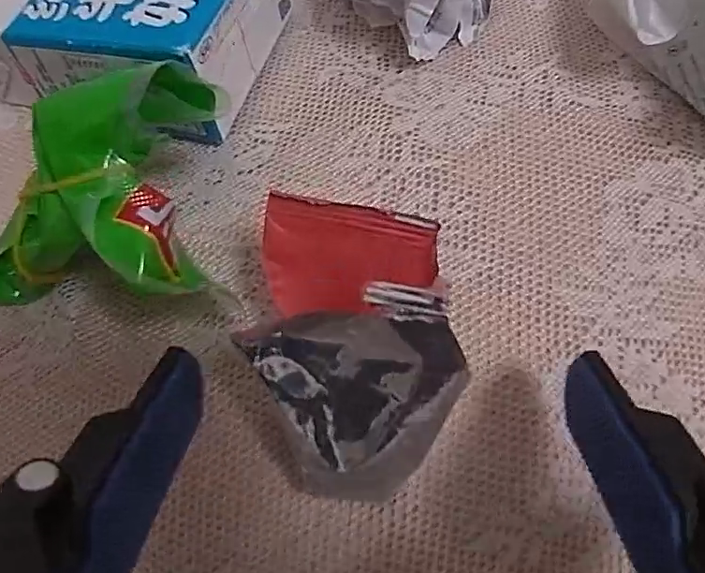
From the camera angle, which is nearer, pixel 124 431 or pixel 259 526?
pixel 124 431

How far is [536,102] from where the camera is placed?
16.7cm

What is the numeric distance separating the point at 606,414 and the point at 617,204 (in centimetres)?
8.1

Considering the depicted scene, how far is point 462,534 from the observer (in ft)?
0.404

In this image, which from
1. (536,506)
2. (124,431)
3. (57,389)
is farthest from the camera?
(57,389)

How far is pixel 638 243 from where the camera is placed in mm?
145

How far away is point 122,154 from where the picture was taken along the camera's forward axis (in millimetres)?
120

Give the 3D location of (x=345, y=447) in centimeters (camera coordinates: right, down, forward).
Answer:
(-0.2, 3.3, 11.5)

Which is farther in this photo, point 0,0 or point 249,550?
point 0,0

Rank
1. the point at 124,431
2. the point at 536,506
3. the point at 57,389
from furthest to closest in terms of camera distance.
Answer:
1. the point at 57,389
2. the point at 536,506
3. the point at 124,431

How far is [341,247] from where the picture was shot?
121mm

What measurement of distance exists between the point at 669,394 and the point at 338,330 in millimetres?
87

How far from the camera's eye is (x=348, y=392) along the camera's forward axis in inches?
4.32

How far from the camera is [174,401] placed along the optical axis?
0.102 m

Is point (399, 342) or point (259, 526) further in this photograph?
point (259, 526)

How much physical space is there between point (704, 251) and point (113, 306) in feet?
0.550

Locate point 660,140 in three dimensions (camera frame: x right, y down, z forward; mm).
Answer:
(95, -43, 155)

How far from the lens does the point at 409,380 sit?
107 mm

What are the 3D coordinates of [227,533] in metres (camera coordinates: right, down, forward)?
(-0.030, 0.060, 0.129)

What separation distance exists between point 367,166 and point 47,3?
0.385ft

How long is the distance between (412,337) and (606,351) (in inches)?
2.43

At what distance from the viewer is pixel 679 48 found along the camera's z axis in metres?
0.146

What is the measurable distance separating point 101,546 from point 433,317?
68mm
